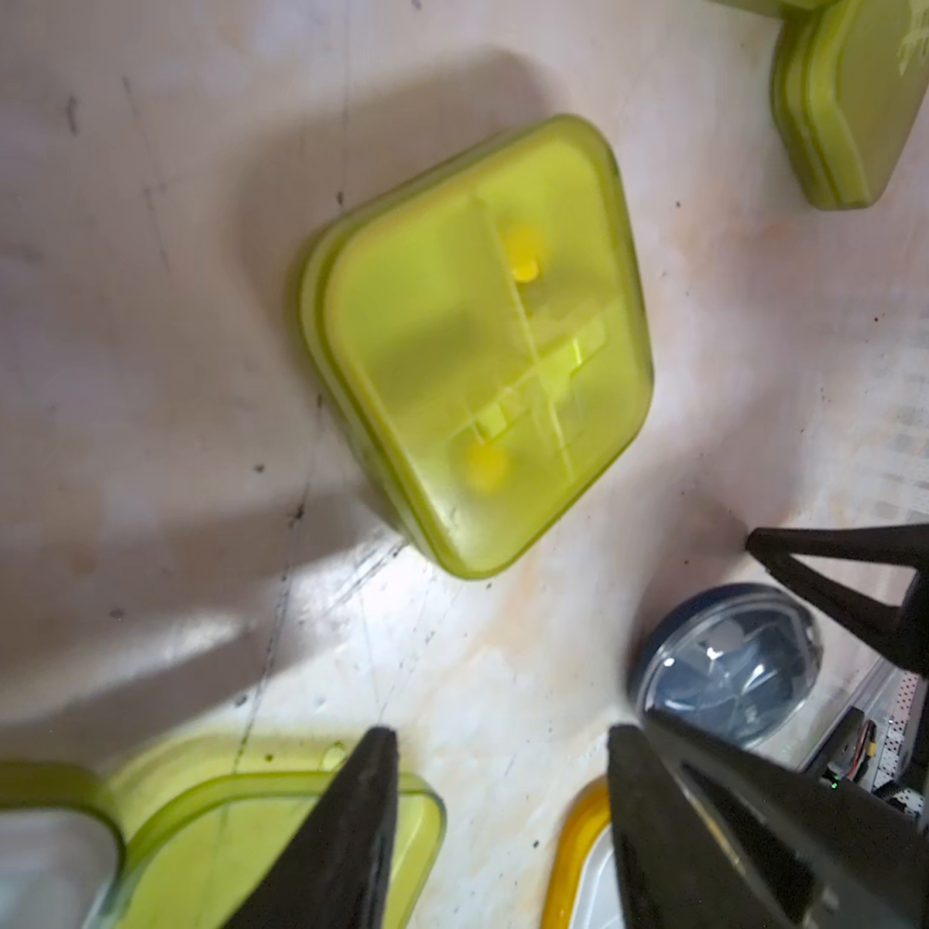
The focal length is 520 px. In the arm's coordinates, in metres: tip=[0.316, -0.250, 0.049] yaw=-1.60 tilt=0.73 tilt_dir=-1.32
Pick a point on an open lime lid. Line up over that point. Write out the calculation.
Open lime lid: pixel (264, 821)
Spot straight below the gripper: (394, 653)
Offset right in the picture ≈ -0.032 m
Offset up in the picture ≈ -0.022 m
Picture right, in the arm's axes = (cos(yaw), sin(yaw)) = (cos(-1.60), sin(-1.60)) = (-0.029, -1.000)
Picture up, in the arm's axes = (-sin(yaw), cos(yaw)) = (1.000, -0.029)
Move = offset right · picture right + offset up · picture up = -0.032 · (-0.029, -1.000) + (-0.022) · (1.000, -0.029) = (-0.021, 0.033) m
Goal = tip + move = (0.316, -0.250) + (-0.021, 0.033) = (0.295, -0.217) m
Length of the move = √((-0.021)² + 0.033²) = 0.039 m
Lined up before the move (within 0.02 m)? 0.039 ≥ 0.02, so no
